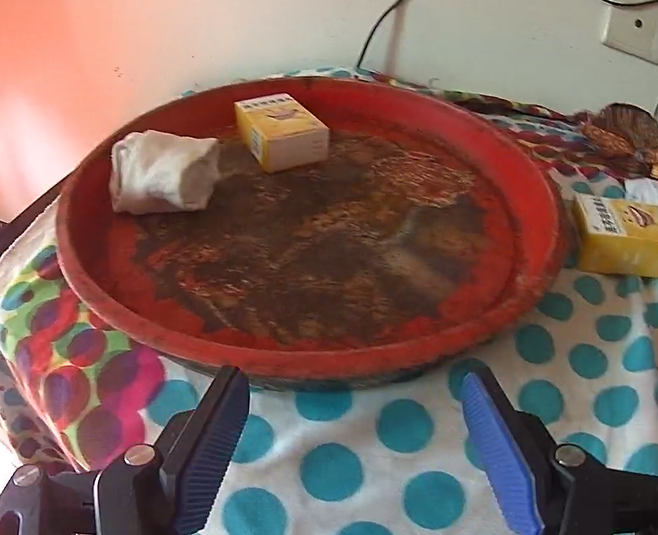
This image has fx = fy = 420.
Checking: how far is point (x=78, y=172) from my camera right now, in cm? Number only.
23.5
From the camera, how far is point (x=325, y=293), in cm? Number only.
21.7
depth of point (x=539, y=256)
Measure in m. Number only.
0.208
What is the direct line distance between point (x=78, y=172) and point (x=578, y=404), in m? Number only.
0.319
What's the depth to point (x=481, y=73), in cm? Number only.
45.2
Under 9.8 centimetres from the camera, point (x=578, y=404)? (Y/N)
N
